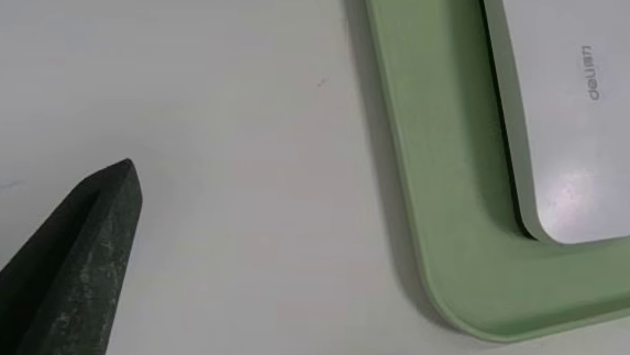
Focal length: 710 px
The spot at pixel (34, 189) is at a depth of 266 millimeters.
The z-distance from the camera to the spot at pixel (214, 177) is 278 millimeters.
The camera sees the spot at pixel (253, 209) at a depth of 279 millimeters.
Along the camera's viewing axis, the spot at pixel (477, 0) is 311 millimeters out.
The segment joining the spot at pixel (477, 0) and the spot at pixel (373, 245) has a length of 119 millimeters.
